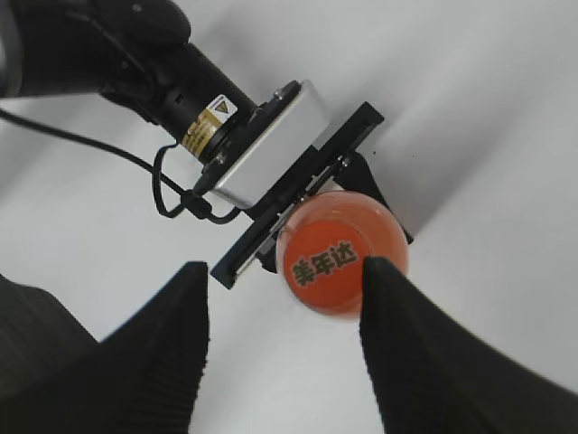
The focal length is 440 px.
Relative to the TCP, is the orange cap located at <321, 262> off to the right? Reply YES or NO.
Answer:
YES
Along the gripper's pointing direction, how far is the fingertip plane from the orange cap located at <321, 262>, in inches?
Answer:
Estimated 1.8 inches.
